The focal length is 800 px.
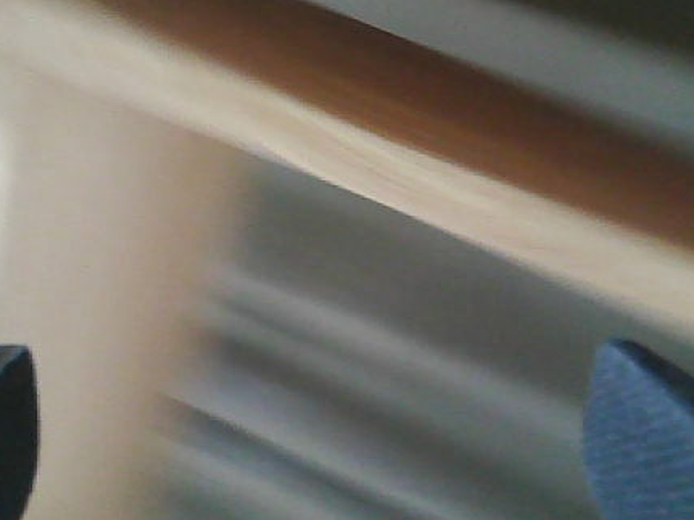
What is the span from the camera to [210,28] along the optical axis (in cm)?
27.0

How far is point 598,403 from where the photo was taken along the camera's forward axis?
0.381ft

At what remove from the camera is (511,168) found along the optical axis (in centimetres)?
26.6

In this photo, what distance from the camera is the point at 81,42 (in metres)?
0.264

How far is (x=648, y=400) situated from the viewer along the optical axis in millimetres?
105

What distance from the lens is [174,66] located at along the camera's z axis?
26.2 centimetres

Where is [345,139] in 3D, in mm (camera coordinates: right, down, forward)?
(0, -40, 263)

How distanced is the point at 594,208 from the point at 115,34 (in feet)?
0.549

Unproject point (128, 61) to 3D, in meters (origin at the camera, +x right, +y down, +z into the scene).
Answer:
(-0.074, -0.067, 0.264)

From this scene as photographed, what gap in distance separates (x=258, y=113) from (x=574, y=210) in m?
0.108

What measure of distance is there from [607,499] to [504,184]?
0.157 metres

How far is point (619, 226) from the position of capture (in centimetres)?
25.9

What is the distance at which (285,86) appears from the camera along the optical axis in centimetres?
26.1

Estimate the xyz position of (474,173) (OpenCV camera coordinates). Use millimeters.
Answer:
(41, -29, 261)

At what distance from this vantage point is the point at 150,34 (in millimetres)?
259
